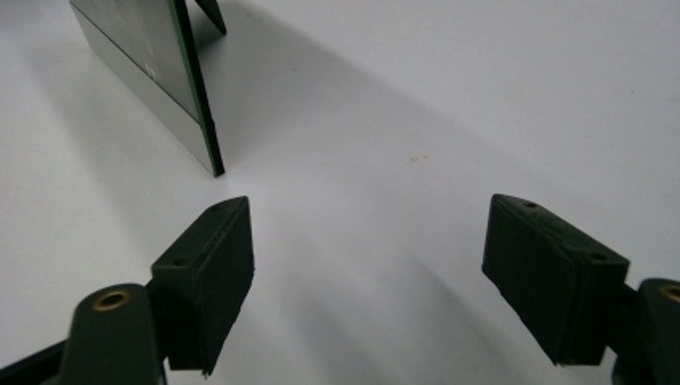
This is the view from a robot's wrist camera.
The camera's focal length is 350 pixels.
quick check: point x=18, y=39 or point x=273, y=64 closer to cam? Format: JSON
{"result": "point x=273, y=64"}
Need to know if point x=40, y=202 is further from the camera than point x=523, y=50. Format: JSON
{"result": false}
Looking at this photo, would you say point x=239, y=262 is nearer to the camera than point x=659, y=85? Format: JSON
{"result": true}
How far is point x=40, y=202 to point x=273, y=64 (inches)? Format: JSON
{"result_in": 5.3}
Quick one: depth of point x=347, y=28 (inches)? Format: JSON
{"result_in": 8.6}
